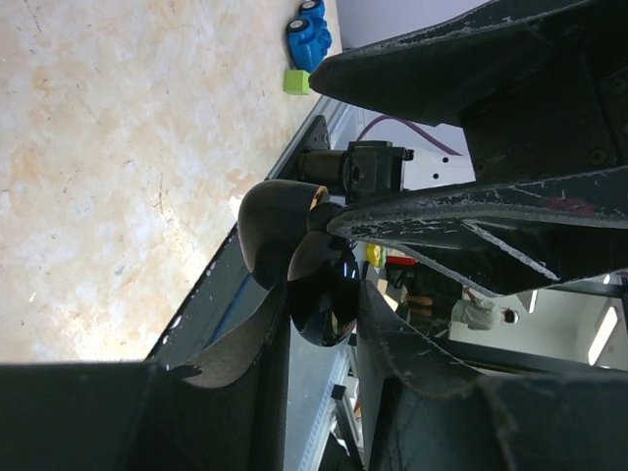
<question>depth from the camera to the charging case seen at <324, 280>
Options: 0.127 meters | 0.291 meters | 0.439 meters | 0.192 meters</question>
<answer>0.127 meters</answer>
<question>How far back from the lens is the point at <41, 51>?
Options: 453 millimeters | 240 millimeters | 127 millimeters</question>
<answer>240 millimeters</answer>
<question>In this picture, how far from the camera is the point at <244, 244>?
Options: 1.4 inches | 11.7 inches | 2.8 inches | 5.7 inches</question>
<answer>5.7 inches</answer>
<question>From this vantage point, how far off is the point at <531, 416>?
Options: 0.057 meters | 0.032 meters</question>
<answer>0.032 meters</answer>
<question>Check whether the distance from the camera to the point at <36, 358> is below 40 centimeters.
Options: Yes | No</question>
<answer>Yes</answer>
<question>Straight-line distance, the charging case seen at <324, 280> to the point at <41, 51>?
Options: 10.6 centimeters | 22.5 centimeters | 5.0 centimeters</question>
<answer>22.5 centimeters</answer>
